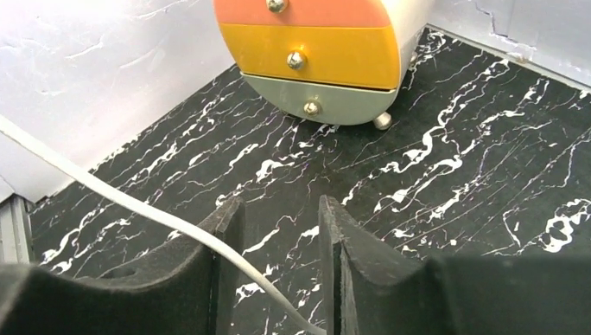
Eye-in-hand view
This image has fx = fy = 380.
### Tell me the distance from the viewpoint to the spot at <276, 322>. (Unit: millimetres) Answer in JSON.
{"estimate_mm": 403}

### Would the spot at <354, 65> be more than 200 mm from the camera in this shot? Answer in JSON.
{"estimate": true}

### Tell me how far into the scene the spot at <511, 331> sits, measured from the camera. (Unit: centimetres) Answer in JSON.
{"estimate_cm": 3.0}

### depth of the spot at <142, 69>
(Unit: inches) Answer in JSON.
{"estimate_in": 26.4}

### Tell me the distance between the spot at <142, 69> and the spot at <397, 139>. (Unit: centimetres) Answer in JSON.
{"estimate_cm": 46.9}

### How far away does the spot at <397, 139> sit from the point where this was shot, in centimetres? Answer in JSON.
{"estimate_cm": 49.0}

